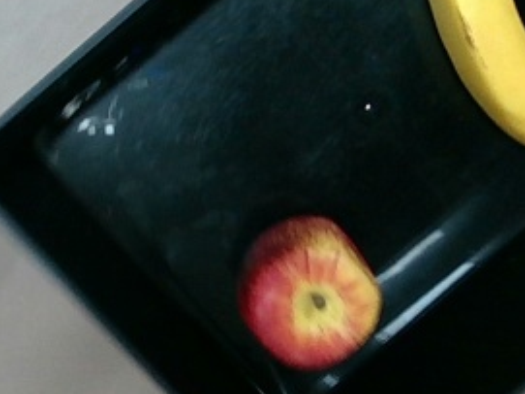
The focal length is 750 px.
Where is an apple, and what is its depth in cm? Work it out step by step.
Pixel: (310, 292)
Endpoints: (265, 231), (348, 355)
Span in pixels = sqrt((348 - 265)^2 + (355 - 231)^2) = 149 px
Physical span: about 7.2 cm
Distance = focal length * physical span / span in pixels = 750 * 7.2 / 149 = 36.2 cm
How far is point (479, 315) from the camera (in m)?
0.40
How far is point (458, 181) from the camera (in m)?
0.42
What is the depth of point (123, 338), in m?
0.31
